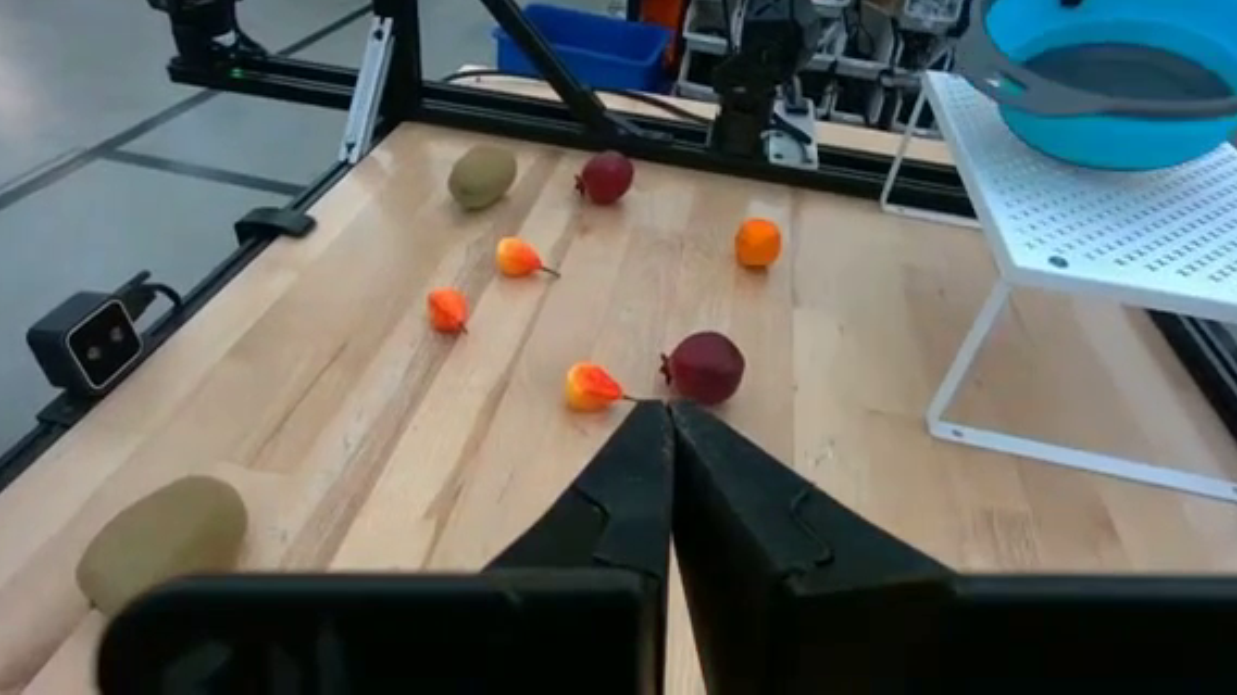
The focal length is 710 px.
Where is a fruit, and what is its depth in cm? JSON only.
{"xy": [705, 365], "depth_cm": 44.0}
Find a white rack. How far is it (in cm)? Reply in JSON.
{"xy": [1159, 239], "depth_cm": 40.4}
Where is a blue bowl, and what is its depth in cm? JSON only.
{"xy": [1129, 77], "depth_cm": 48.4}
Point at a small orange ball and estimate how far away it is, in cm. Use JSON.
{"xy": [757, 235], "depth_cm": 57.7}
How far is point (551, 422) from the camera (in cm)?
43.8
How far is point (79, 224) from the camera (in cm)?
195.7
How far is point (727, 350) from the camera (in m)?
0.445
